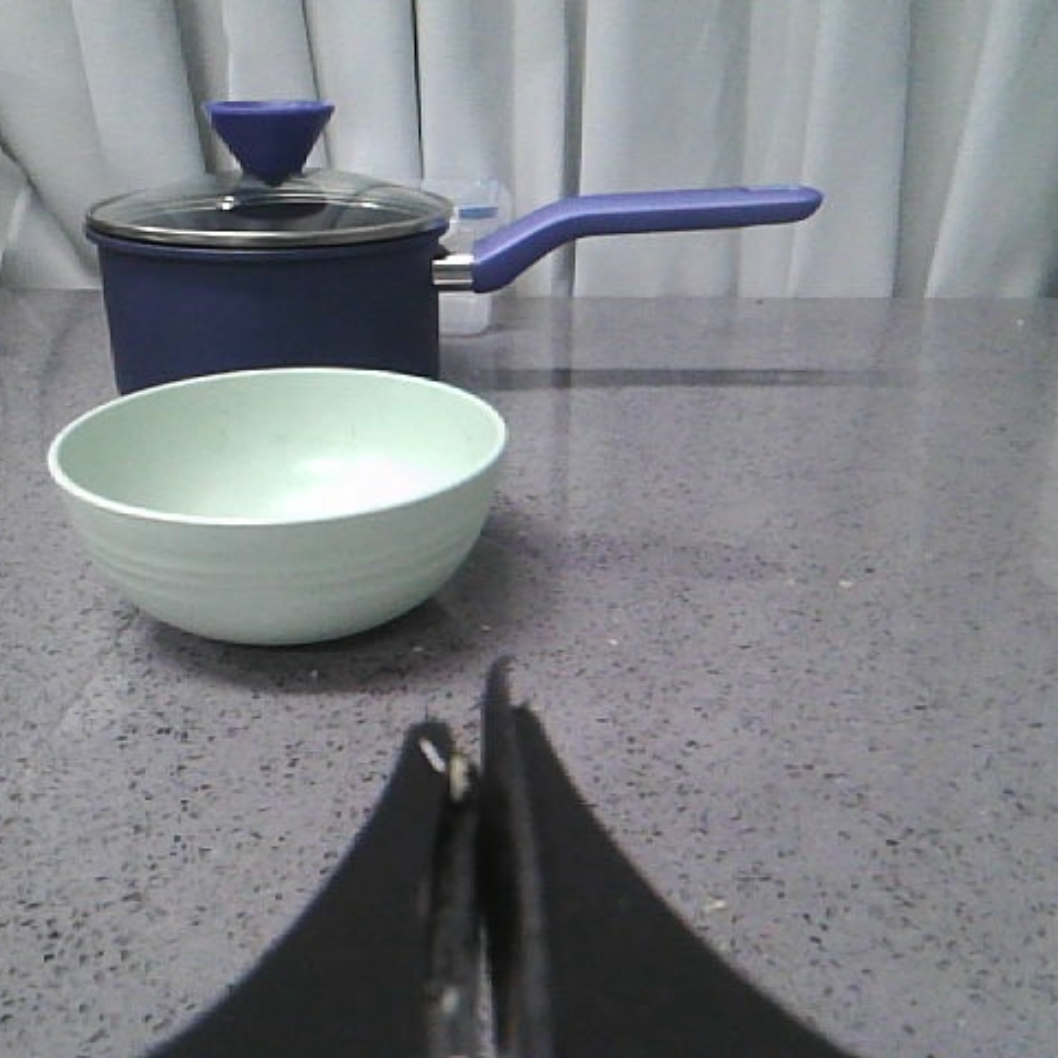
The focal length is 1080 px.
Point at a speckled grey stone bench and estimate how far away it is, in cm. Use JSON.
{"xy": [862, 574], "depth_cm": 36.4}
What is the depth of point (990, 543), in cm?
38.5
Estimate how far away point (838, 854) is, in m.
0.239
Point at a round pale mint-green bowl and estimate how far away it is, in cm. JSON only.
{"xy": [276, 499], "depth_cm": 38.7}
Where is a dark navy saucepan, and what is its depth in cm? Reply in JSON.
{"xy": [267, 289], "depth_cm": 44.8}
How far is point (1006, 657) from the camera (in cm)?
31.5
